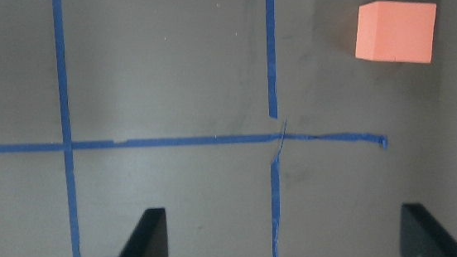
- the orange block at (395, 30) span across (centimetres): 8
- the orange block at (395, 30) observed depth (centimetres): 38
